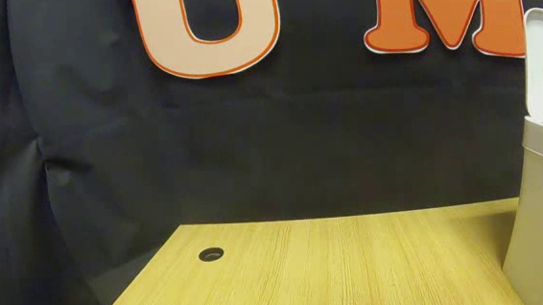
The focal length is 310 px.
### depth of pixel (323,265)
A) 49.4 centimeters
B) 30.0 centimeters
A

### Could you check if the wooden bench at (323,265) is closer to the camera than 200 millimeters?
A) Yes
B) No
B

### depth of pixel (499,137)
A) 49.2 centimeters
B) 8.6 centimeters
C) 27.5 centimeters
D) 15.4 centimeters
A

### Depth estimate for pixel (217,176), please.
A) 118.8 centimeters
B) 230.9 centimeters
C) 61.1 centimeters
C

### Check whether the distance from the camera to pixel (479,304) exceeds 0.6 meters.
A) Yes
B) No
B

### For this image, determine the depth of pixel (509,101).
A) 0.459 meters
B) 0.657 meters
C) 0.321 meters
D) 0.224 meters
A

